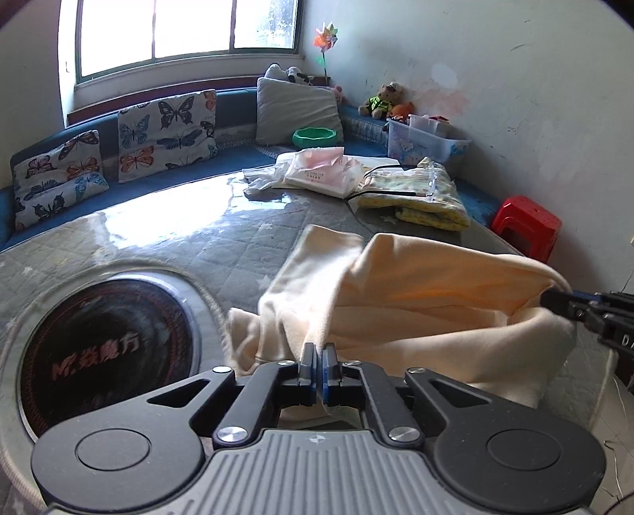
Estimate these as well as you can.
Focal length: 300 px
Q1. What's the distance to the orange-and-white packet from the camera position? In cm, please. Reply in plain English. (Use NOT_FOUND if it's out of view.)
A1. NOT_FOUND

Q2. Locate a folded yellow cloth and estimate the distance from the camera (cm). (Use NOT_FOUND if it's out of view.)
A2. (420, 194), 44.7 cm

